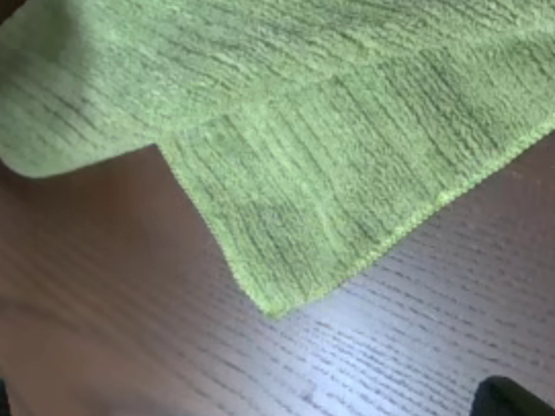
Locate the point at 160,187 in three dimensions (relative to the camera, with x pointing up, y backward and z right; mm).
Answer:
(10, -320, -57)

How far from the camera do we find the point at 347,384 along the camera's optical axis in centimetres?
28.0

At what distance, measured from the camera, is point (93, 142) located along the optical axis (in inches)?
13.35

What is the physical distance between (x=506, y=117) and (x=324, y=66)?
0.239 feet

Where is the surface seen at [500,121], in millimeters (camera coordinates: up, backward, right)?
(30, -238, 78)

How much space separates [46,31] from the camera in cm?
34.7

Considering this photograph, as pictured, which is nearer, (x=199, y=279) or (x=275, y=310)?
(x=275, y=310)

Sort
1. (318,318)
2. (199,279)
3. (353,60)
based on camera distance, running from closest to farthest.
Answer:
(353,60)
(318,318)
(199,279)

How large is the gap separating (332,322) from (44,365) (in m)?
0.187

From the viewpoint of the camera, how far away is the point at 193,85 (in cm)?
30.4

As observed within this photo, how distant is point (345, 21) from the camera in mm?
261

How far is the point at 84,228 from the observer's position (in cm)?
34.9

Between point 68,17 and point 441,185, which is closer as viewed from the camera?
point 441,185

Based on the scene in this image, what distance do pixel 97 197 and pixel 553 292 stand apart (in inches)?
8.65

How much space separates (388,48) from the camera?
253mm

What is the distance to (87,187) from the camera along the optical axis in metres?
0.345

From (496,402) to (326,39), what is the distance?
19.9 centimetres

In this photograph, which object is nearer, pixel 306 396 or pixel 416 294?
pixel 416 294

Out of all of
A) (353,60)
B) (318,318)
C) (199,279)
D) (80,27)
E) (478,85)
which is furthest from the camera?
(80,27)

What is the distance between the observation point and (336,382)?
282 mm

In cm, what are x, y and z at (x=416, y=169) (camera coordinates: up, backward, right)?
(1.5, -25.4, 5.2)

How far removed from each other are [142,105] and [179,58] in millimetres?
32

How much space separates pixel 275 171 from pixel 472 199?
82 millimetres
